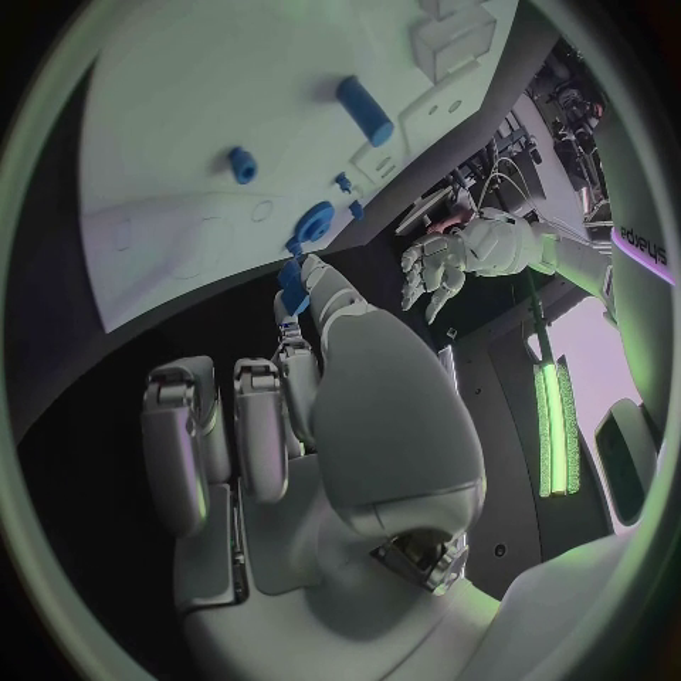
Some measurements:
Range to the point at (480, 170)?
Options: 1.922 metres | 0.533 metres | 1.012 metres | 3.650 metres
0.533 metres

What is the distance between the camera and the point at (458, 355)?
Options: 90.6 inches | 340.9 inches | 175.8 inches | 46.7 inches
90.6 inches

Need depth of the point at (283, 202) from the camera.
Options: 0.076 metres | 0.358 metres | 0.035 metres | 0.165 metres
0.165 metres

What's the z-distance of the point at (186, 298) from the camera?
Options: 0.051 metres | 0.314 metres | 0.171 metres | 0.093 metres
0.171 metres

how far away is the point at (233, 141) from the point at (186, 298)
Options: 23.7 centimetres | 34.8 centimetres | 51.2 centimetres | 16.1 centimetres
16.1 centimetres

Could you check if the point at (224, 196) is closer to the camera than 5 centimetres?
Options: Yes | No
No

